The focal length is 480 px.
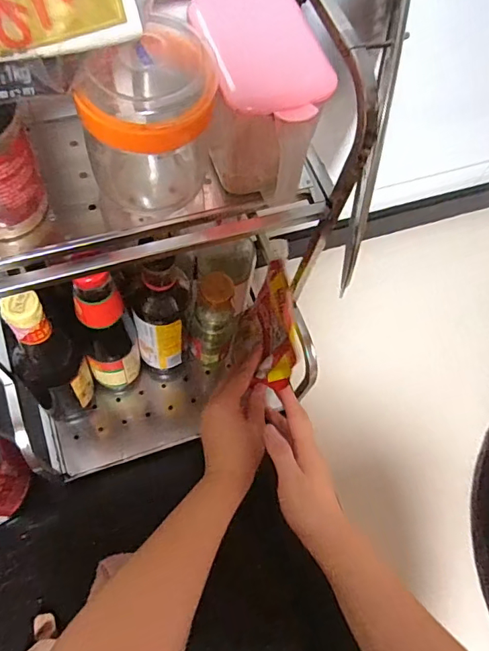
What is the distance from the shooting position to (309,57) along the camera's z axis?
1.031 feet

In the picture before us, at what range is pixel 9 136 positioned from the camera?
0.270 m

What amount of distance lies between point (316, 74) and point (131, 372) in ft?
1.217

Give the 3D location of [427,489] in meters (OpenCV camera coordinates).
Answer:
(0.243, 0.221, 0.644)

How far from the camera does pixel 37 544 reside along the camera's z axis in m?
0.526

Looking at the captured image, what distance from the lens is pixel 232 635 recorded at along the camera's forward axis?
1.848 feet

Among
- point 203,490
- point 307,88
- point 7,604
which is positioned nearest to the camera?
point 307,88

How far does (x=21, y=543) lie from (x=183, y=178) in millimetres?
448

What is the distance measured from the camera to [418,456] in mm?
683

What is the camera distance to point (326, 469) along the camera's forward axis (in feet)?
1.431

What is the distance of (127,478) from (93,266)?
0.315m

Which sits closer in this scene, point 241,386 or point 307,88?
point 307,88

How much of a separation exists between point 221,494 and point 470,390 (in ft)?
1.462

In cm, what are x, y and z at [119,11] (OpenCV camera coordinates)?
(-6.2, -15.2, 23.7)

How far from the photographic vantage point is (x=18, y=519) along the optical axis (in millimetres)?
527

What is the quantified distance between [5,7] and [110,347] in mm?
330

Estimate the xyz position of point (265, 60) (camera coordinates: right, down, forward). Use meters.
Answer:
(0.012, -0.169, 0.316)

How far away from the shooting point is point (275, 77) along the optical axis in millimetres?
310

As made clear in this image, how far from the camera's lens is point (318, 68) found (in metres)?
0.312

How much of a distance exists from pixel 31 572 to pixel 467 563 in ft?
1.702

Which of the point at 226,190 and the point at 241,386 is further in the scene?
the point at 241,386

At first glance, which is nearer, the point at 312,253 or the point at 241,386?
the point at 312,253

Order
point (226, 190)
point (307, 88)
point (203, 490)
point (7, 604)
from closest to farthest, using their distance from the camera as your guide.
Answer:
point (307, 88) < point (226, 190) < point (203, 490) < point (7, 604)
